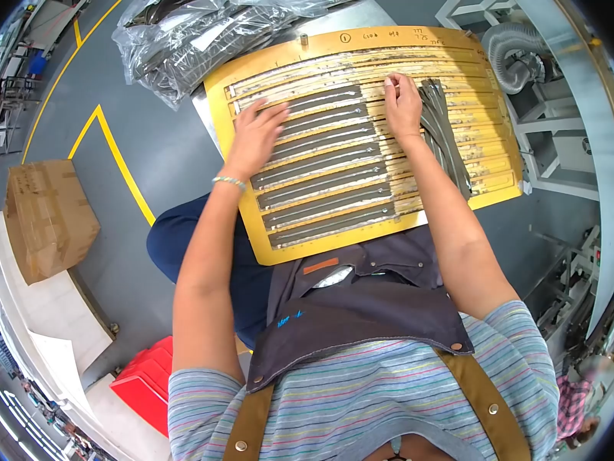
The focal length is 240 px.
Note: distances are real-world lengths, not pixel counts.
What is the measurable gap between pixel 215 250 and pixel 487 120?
0.653m

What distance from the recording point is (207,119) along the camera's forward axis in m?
0.428

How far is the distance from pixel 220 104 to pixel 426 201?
0.434m

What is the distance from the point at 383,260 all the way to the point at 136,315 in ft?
5.222

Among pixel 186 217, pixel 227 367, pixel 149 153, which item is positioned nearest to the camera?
pixel 227 367

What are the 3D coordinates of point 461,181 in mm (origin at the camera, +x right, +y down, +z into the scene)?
(330, -108, 420)

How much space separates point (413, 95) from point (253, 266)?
18.04 inches

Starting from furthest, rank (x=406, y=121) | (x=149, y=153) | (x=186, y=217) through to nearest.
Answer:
(x=149, y=153) → (x=186, y=217) → (x=406, y=121)

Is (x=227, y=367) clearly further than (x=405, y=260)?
No

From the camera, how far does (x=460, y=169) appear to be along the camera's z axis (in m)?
0.414

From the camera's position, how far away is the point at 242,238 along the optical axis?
0.467 meters

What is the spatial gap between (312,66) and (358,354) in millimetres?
496

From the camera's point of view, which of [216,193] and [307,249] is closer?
[216,193]

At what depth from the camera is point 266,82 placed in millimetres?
403

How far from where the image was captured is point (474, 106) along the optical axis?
1.291ft

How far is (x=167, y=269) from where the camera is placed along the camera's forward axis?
1.334ft

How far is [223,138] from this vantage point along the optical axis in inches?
16.94

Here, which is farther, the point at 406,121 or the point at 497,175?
the point at 497,175

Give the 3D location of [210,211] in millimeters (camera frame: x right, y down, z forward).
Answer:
(-154, -32, 355)

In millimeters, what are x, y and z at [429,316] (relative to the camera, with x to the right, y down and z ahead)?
(135, 92, 221)

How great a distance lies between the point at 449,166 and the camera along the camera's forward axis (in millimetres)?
422

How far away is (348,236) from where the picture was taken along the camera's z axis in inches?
18.28

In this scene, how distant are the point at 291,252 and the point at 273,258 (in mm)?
39
